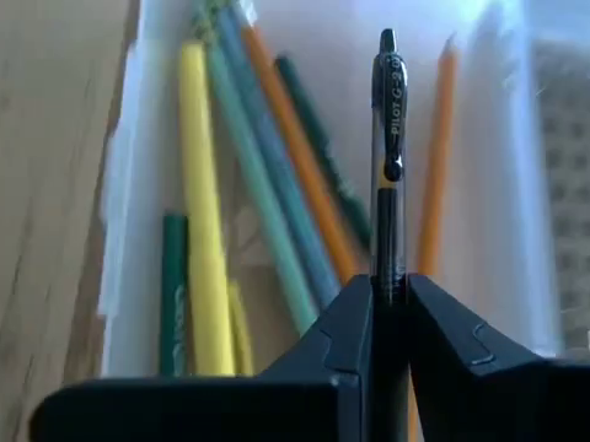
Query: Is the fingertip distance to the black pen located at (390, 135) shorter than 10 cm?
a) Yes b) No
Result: a)
